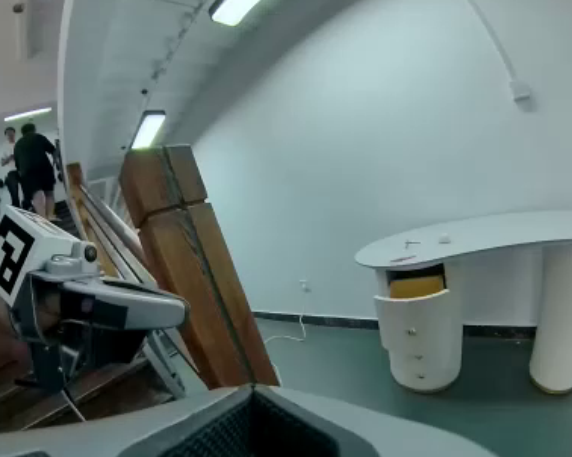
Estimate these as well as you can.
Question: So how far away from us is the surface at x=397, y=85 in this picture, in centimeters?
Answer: Its depth is about 123.4 cm.

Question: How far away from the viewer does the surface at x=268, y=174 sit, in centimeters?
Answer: Close to 200.6 cm.

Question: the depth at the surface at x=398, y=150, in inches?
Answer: The camera is 52.7 in from the surface at x=398, y=150.

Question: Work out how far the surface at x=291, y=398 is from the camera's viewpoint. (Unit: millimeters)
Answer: I'd estimate 82 mm.

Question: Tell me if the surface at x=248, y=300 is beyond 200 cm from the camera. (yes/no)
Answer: Yes

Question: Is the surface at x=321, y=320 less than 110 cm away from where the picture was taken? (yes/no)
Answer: No

